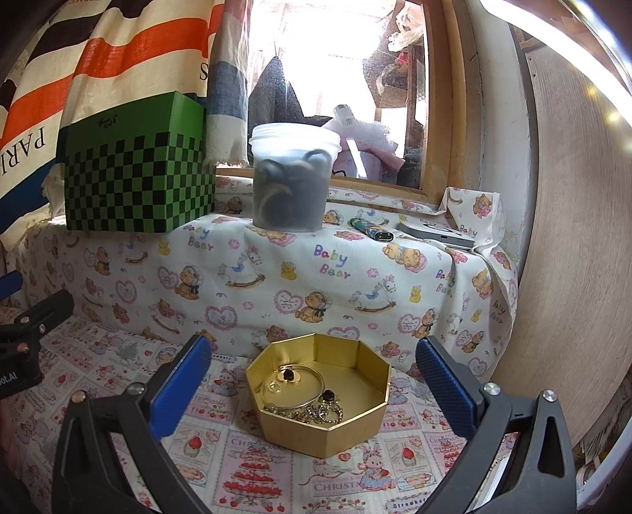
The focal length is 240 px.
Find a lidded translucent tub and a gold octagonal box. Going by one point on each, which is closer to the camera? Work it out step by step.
Lidded translucent tub: pixel (294, 184), depth ≈ 21.3 cm
Gold octagonal box: pixel (348, 425), depth ≈ 13.3 cm
Comparison: 13.3 < 21.3
Answer: gold octagonal box
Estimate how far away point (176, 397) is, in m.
0.069
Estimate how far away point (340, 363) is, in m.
0.245
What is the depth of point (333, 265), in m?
0.215
